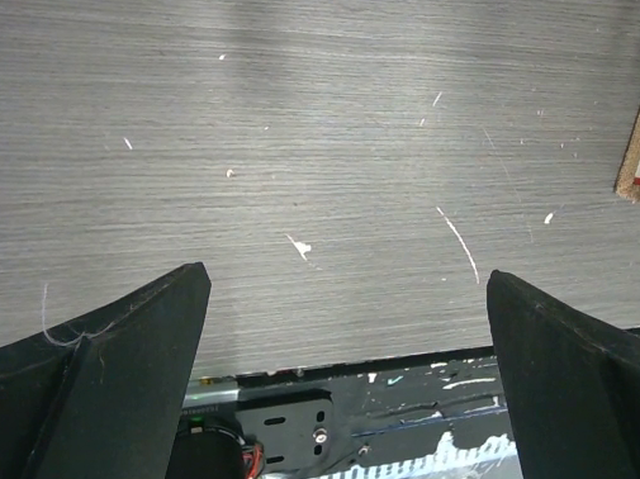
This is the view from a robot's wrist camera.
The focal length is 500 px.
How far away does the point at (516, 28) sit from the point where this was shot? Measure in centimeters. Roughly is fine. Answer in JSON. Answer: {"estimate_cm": 29}
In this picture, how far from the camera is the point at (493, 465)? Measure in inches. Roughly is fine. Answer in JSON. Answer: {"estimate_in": 19}
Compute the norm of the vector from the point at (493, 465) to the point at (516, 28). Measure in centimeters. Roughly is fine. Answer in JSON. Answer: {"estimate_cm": 40}
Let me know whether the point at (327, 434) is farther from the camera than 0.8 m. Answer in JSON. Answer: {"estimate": false}
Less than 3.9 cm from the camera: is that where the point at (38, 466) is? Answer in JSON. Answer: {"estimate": false}
